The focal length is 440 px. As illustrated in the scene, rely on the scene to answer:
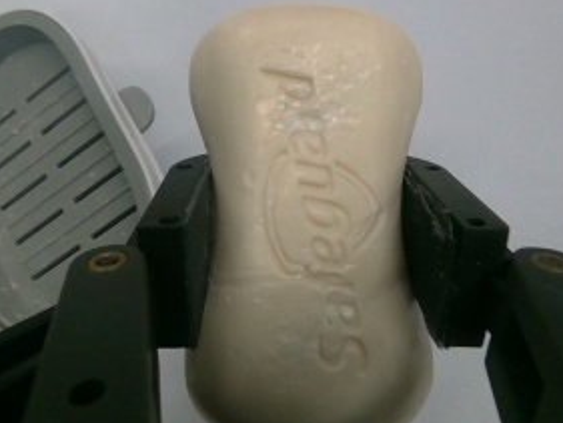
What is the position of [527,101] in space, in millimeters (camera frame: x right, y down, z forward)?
(121, -54, 213)

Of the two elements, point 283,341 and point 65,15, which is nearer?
point 283,341

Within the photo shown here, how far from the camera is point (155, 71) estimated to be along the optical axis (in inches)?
8.43

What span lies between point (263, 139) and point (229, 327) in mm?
33

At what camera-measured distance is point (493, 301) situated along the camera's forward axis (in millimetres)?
74

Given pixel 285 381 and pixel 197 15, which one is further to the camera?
pixel 197 15

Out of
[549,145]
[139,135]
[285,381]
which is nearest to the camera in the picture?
[285,381]

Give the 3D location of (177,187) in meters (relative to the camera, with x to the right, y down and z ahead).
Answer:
(-0.020, -0.005, 0.085)

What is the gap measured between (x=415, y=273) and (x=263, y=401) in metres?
0.037

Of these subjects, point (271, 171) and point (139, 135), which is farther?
point (139, 135)

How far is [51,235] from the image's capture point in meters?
0.168

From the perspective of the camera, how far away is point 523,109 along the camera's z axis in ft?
0.697

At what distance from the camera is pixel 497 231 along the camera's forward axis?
7.1 cm

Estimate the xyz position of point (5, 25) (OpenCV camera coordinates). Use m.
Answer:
(-0.108, -0.073, 0.166)

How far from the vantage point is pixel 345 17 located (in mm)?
78

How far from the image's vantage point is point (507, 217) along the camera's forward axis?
0.202 m

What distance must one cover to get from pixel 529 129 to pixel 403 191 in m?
0.158

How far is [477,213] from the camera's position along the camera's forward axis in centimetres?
7.6

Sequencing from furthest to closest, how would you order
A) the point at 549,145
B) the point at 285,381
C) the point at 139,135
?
1. the point at 549,145
2. the point at 139,135
3. the point at 285,381

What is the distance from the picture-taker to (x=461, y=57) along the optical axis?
218 mm

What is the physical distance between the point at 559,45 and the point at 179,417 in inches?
10.02

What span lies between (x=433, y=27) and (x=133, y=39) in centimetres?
15.4

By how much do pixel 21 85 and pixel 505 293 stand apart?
0.191 meters
